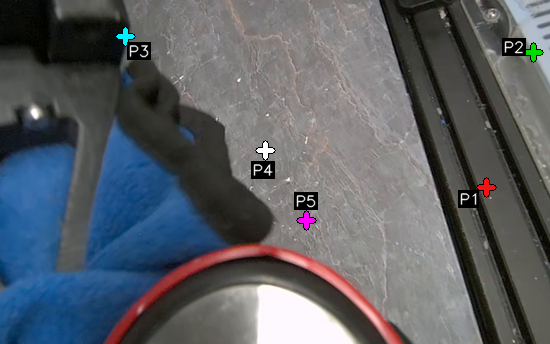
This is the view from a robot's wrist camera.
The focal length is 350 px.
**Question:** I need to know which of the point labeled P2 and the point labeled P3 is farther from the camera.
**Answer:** The point labeled P2, I'd say.

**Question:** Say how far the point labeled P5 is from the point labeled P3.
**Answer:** It comes to 0.228 metres.

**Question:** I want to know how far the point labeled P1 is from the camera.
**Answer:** The point labeled P1 sits about 0.270 metres away.

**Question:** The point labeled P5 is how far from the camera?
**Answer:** Roughly 0.301 metres from the viewpoint.

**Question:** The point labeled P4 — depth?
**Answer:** It's 0.335 metres away.

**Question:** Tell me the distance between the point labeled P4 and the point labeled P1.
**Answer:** My estimate is 0.179 metres.

